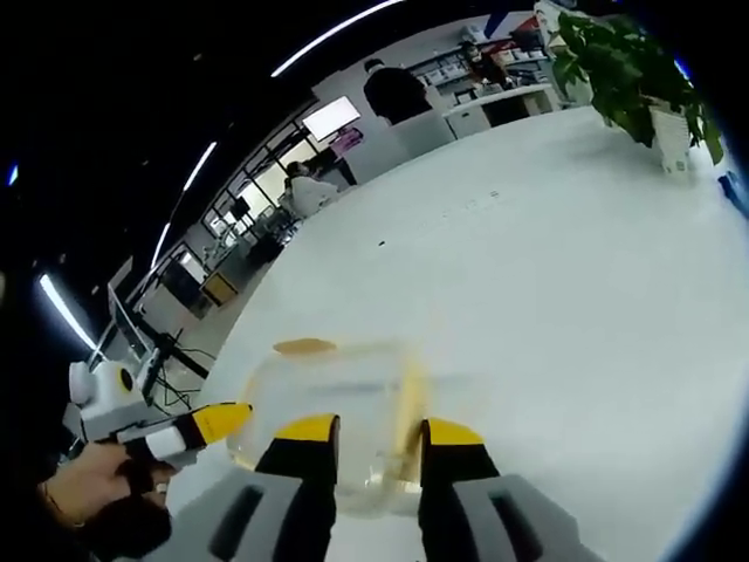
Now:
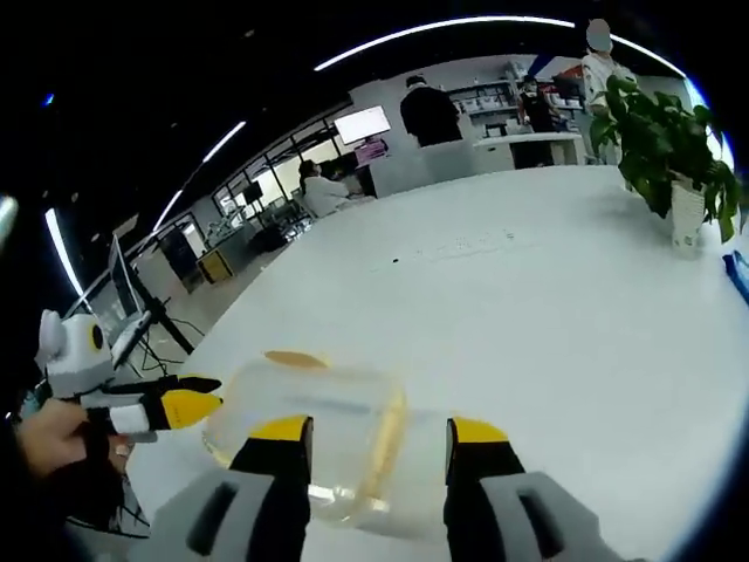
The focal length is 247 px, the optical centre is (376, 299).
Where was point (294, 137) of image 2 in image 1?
[268, 145]
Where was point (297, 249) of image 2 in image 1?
[293, 249]
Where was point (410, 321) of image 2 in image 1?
[409, 296]
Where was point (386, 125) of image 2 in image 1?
[355, 113]
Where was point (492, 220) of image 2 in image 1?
[474, 182]
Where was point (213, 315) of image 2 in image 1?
[227, 335]
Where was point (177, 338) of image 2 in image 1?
[192, 367]
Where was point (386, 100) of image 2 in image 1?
[350, 88]
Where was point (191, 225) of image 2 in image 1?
[187, 254]
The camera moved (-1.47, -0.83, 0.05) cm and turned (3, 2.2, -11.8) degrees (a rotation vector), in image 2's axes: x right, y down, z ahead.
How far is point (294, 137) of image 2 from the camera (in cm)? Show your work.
In image 1: (268, 145)
Lens distortion: too large to triangulate
Estimated depth ~ 400.8 cm
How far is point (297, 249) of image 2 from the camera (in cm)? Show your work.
In image 1: (293, 249)
Lens distortion: small
With the camera's turn undone = (293, 249) rotated by (-3, -2.2, 11.8) degrees = (294, 245)
Disparity in y = 245 - 249 = -4 px, too small to triangulate
Estimated depth ~ 80.1 cm
